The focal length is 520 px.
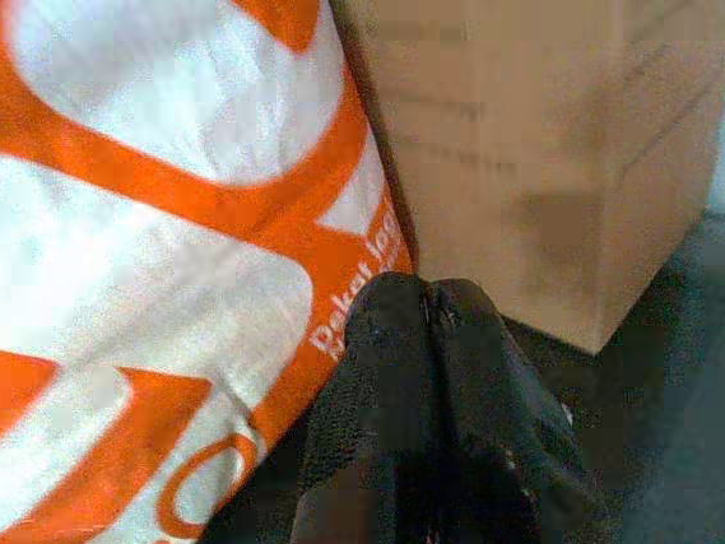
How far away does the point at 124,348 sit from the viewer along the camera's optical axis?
21.7 cm

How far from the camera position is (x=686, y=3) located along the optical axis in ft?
0.722

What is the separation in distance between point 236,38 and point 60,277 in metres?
0.113

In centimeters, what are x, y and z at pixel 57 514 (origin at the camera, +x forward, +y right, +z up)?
(22.6, -13.1, -10.4)

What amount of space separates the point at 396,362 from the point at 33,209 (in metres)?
0.165

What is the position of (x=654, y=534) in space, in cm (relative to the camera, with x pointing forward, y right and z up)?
(22.4, 13.0, -11.7)

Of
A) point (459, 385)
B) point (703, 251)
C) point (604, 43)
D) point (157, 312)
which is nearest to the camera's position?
point (459, 385)

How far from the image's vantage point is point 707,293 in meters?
0.300

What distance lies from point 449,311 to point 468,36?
6.84 inches

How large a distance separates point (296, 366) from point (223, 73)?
0.506 ft

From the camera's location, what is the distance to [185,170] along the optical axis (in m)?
0.208

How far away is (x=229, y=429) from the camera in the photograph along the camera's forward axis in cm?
26.8

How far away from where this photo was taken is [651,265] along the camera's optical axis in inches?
12.07

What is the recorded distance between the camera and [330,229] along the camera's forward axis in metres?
0.277

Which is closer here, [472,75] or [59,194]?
[59,194]

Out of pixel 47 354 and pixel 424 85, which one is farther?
pixel 424 85

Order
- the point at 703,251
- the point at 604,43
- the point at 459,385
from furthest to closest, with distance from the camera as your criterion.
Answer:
the point at 703,251 → the point at 604,43 → the point at 459,385

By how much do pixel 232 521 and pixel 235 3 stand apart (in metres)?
0.254

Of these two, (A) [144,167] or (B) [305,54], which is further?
(B) [305,54]

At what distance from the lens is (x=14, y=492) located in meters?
0.213

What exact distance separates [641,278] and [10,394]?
12.47 inches

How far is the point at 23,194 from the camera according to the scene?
17.6cm

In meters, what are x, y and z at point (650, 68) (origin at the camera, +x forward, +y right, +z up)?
(0.214, 0.124, 0.088)
